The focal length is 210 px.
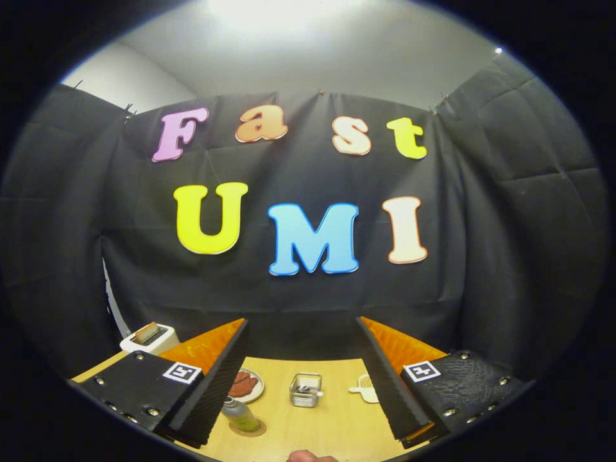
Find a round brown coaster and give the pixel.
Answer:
(261, 428)

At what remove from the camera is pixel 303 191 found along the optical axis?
790 mm

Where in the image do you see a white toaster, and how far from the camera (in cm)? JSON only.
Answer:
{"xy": [151, 342], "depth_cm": 39.9}

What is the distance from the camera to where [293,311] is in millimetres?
740

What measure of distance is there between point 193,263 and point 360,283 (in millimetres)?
658

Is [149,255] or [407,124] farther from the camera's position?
[407,124]

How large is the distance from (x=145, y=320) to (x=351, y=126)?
4.684 feet

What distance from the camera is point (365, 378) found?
471 mm

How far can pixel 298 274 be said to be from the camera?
756 mm

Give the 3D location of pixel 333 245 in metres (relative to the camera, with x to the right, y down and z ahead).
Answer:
(0.093, 0.060, 0.767)

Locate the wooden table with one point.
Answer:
(338,423)

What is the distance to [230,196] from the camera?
0.762 m

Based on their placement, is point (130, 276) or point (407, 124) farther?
point (407, 124)

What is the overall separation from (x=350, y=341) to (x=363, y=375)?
236 mm

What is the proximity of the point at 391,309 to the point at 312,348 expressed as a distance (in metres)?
0.363

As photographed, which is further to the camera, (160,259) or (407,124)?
(407,124)

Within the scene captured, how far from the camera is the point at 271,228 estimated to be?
769 millimetres

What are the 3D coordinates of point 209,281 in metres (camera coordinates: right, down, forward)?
(-0.385, 0.223, 0.736)

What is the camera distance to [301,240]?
0.764 meters

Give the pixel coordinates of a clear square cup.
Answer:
[305,391]

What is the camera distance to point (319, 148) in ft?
2.671
